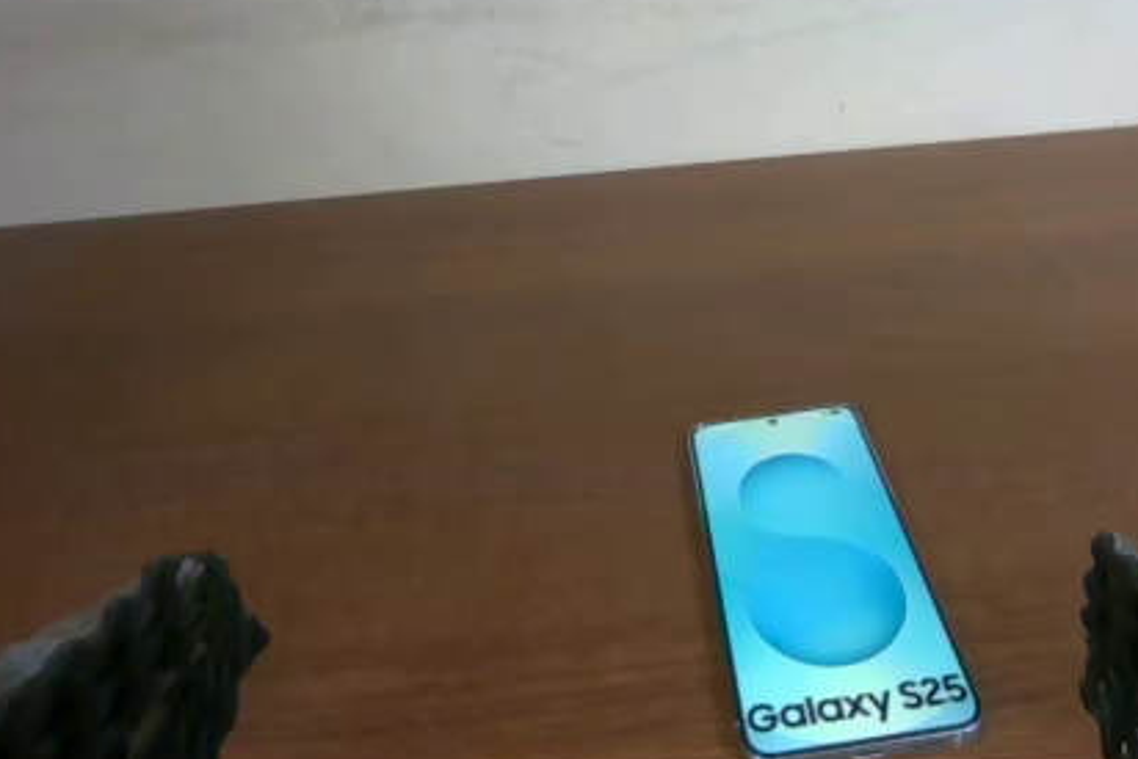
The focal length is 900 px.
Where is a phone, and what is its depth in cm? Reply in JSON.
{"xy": [852, 683], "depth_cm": 26.5}
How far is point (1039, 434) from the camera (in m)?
0.363
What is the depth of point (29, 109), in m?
0.599
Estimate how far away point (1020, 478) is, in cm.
34.2
